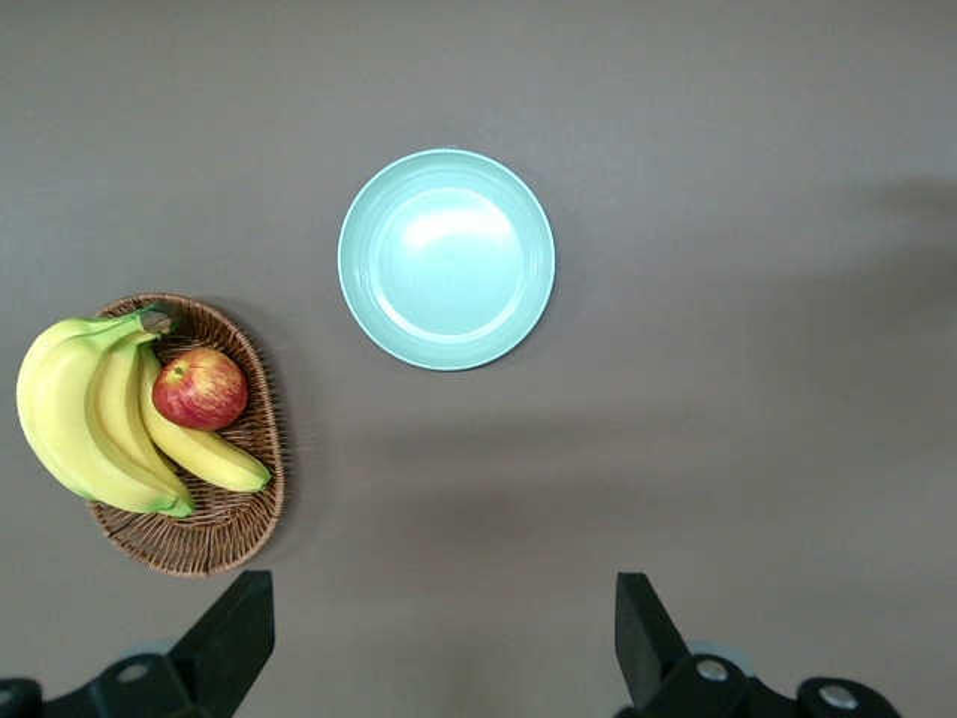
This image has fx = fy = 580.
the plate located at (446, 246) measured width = 196 millimeters.
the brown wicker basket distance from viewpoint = 586 millimeters.
